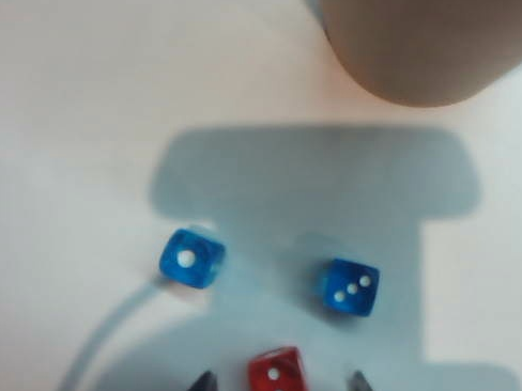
Prompt: How do I reposition the tool tip sideways and up or down so it's aimed at the die @ x=190, y=259?
Response: left by 0.024 m and up by 0.007 m

Prompt: From the jaws, how far left or right is the red dice?
Response: left by 0.005 m

Prompt: Is the die @ x=190, y=259 still farther away than 0.046 m along the line the tool tip is pointing?
Response: no

